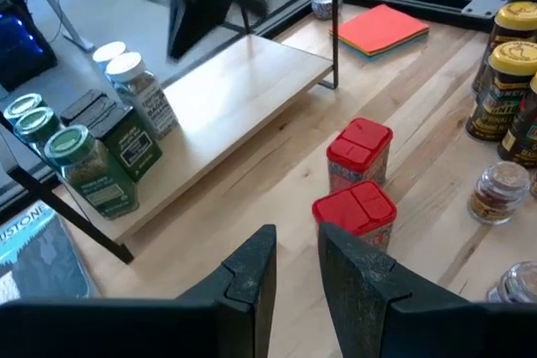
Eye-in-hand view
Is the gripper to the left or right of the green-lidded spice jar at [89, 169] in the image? right
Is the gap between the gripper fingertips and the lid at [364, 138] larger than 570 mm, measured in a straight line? No.
